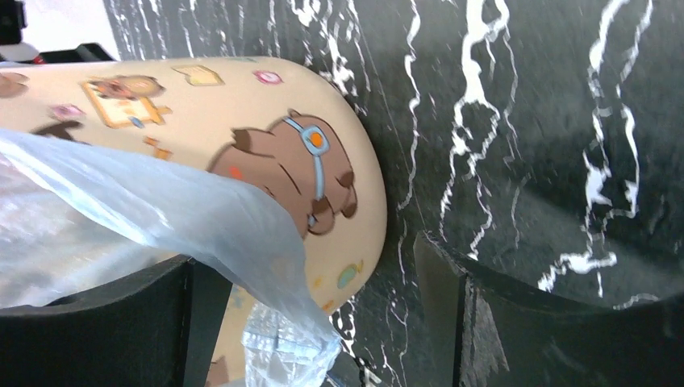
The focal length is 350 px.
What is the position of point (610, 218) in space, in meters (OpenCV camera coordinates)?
(0.115, 0.009, 0.148)

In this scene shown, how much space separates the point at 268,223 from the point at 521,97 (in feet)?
0.415

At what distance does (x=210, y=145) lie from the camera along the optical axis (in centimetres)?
15.7

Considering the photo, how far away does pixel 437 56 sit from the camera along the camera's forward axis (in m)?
0.182

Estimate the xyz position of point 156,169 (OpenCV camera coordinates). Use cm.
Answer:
(-6.7, -1.0, 12.5)

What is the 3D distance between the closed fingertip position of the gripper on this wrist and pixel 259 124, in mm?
70

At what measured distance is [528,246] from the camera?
0.180m

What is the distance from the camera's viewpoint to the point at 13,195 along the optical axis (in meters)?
0.115

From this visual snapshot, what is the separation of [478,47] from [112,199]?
16.6cm

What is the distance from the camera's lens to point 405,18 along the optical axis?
0.189m

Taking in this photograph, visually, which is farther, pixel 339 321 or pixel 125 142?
pixel 339 321

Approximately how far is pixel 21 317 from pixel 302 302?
0.108 metres

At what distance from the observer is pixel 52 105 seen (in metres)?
0.137

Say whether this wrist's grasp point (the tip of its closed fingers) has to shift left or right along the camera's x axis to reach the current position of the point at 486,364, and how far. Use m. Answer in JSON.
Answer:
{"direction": "right", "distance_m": 0.040}

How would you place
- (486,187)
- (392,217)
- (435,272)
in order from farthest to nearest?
(392,217)
(486,187)
(435,272)

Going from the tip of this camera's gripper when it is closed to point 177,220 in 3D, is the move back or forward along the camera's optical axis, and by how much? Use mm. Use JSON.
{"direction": "back", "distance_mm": 30}

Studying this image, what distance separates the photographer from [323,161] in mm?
193

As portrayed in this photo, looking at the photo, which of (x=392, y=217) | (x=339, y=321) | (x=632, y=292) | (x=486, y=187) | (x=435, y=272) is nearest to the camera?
(x=435, y=272)

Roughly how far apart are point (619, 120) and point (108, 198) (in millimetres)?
189

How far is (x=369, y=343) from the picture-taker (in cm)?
32.6

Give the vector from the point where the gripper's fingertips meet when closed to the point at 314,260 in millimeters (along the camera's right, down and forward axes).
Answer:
(-7, 16, 38)

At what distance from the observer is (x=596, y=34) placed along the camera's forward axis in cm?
13.2

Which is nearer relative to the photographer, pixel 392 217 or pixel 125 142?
pixel 125 142

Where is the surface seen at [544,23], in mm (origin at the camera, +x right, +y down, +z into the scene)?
(84, -72, 143)

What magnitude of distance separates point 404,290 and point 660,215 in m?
0.163

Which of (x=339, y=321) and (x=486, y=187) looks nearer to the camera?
(x=486, y=187)

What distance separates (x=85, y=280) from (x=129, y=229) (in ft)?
0.075
